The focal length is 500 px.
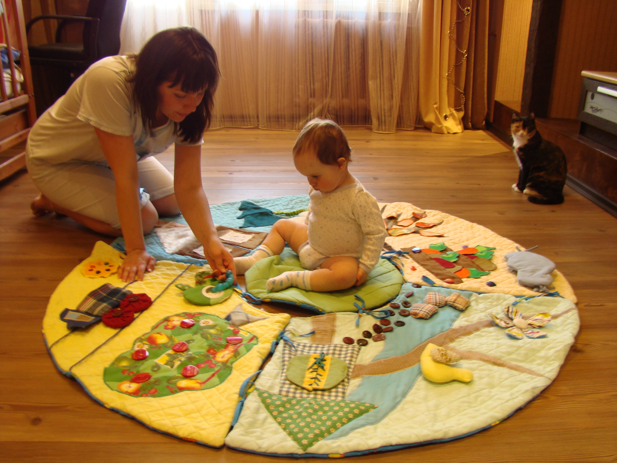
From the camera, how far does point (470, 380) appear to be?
3.82 feet

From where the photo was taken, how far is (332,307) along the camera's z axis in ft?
4.74

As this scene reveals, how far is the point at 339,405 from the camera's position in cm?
110

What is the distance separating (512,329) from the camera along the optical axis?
135 centimetres

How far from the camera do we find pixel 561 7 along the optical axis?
2.82 metres

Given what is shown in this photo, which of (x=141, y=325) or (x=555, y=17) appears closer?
(x=141, y=325)

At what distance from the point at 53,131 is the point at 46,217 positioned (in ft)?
1.56

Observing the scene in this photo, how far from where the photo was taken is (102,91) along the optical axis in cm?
148

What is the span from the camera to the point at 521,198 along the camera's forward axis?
237 centimetres

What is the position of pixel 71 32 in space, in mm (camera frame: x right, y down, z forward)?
(-1641, -1377, 3477)

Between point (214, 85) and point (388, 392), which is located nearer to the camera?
point (388, 392)

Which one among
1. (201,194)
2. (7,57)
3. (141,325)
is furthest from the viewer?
(7,57)

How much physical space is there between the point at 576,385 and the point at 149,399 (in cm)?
99

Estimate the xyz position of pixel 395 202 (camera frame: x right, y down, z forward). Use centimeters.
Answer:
(39, -13, 226)

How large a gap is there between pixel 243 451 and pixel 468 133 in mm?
3074

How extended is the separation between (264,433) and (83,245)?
1.16 m

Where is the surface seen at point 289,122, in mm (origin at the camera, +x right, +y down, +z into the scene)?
(-136, -788, 3641)

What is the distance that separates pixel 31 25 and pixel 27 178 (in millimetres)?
1389

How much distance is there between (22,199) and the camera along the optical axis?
7.38ft

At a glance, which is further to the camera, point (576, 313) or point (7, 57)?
point (7, 57)

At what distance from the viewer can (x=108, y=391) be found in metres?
1.12

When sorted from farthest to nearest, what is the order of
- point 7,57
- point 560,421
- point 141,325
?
point 7,57 → point 141,325 → point 560,421

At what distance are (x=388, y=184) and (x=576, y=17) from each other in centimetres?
149
